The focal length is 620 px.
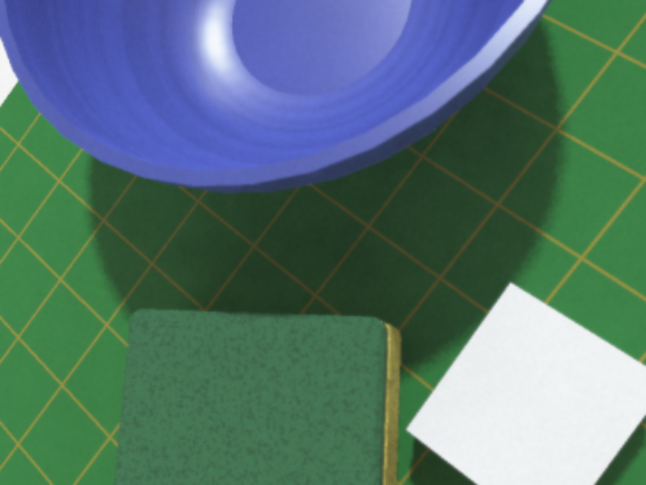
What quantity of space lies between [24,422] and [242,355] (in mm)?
84

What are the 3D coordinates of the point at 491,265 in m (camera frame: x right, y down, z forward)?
(0.039, 0.006, 0.146)

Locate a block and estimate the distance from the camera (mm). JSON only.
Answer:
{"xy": [536, 409], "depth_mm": 122}

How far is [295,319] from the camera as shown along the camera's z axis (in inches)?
5.11

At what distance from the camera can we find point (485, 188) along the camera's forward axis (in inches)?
5.92

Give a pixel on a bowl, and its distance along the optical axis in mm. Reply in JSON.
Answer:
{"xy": [268, 22], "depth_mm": 171}

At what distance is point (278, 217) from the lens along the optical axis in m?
0.16

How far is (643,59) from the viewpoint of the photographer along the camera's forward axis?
14.7 centimetres

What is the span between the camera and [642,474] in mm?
130

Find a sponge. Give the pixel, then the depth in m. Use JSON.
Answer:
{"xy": [254, 479], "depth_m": 0.125}

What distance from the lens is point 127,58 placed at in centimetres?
16.1

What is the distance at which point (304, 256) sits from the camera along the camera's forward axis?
0.16m

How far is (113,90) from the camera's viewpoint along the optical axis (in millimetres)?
152

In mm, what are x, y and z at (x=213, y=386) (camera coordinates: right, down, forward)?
(-24, 31, 132)
